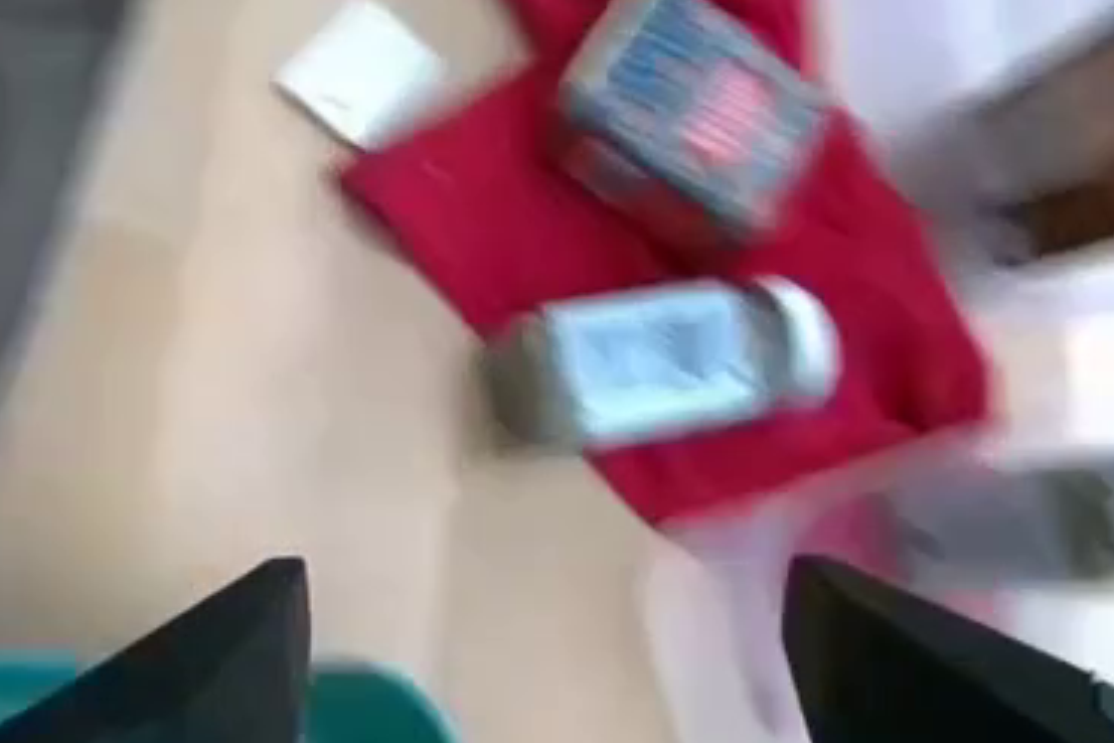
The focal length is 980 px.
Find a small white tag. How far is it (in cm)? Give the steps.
Pixel: (363, 70)
Endpoints: (317, 34), (410, 120)
Size in the image = sqrt((410 - 317)**2 + (120 - 34)**2) = 127 px
Real size ~ 4.3 cm
Distance from the camera = focal length * real size / size in the image = 980 * 4.3 / 127 = 33.2 cm
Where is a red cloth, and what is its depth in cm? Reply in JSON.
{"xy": [511, 237], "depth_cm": 34.0}
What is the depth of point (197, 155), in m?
0.315
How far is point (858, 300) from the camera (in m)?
0.350
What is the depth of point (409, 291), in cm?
33.1
